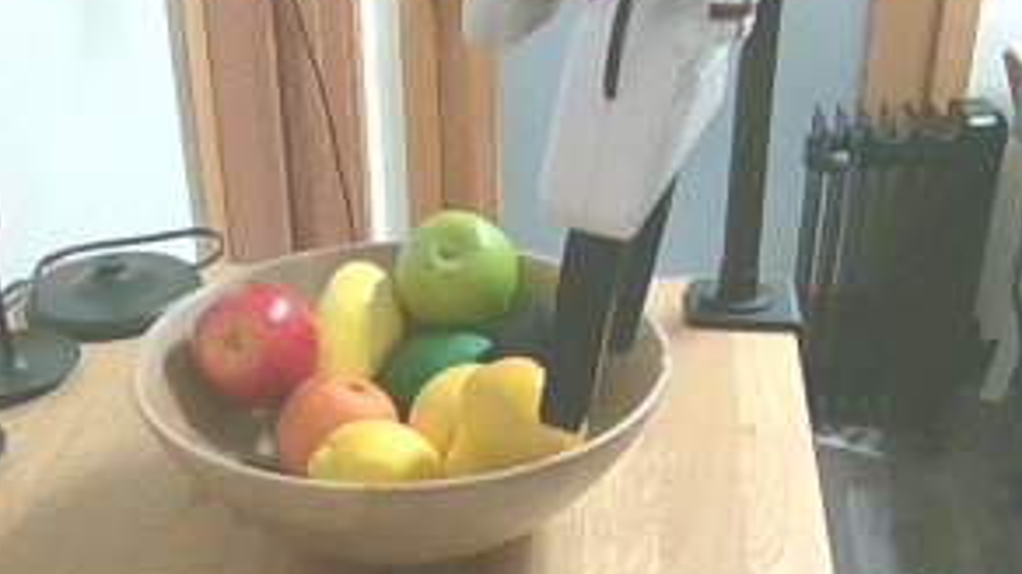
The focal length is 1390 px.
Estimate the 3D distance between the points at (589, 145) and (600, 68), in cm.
2.5
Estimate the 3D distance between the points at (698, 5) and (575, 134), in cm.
6.5
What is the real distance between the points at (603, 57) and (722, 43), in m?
0.150
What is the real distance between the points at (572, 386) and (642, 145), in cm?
12.7
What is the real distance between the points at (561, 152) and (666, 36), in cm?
5.0
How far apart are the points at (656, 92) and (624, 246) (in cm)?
7.8
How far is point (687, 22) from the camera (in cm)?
46.0
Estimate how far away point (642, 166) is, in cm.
46.1
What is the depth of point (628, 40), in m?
0.448
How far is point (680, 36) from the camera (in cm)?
45.5
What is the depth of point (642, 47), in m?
0.450
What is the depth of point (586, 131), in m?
0.463
